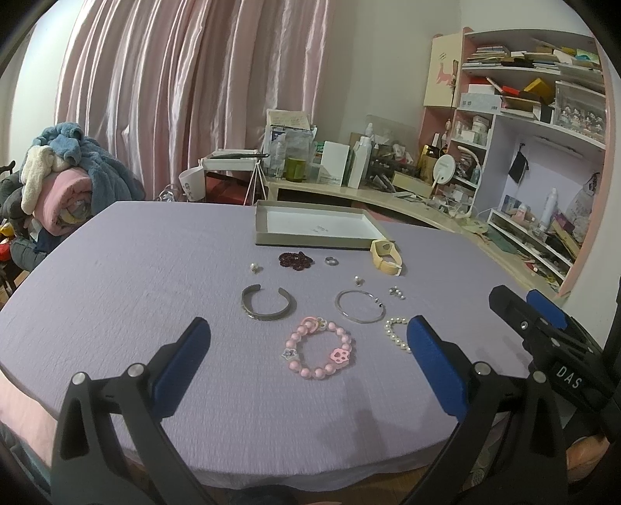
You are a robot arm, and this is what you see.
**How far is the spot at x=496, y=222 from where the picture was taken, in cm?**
Roughly 84.7cm.

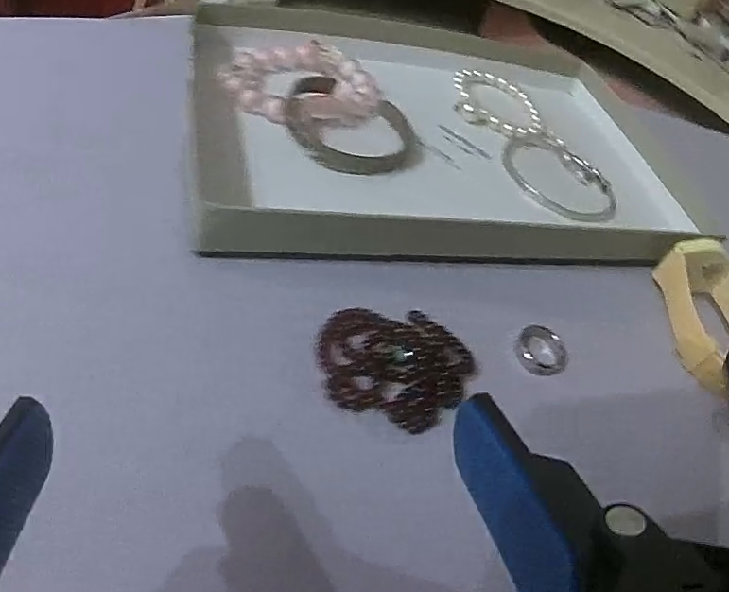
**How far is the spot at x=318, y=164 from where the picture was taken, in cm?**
Roughly 27.3cm.

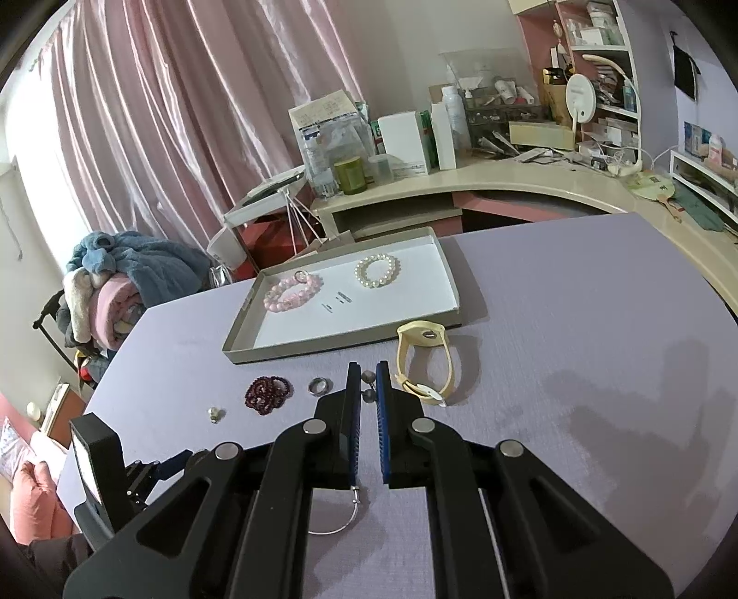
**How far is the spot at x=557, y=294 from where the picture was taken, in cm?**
Roughly 28.0cm.

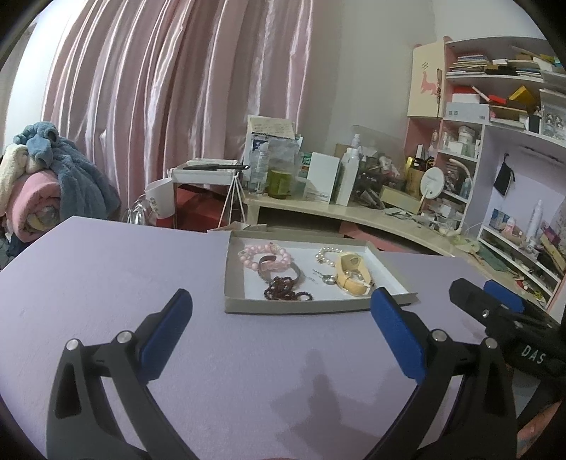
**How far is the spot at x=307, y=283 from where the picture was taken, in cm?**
Roughly 33.1cm.

